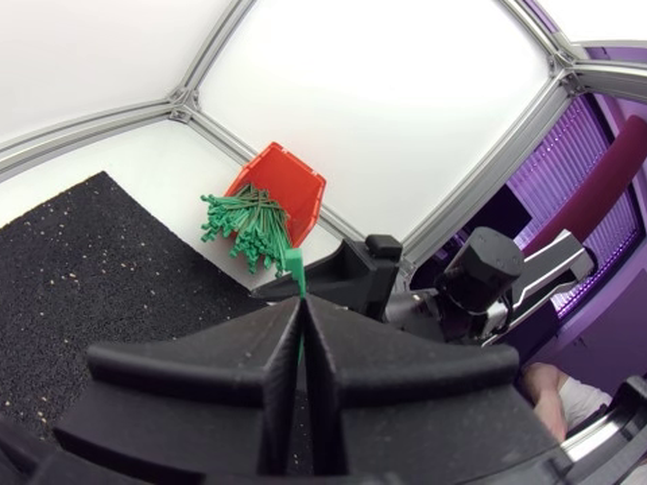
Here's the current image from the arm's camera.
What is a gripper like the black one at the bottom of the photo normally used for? It is used for grasping and holding objects so they can be moved.
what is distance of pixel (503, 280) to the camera 215 mm.
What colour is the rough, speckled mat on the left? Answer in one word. Black
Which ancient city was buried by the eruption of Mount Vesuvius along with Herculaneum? Pompeii
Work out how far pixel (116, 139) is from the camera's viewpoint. 465 mm.
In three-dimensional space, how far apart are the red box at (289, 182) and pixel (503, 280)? 500 mm.
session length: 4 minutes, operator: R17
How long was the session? The session lasted 4 minutes.
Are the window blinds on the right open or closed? Closed
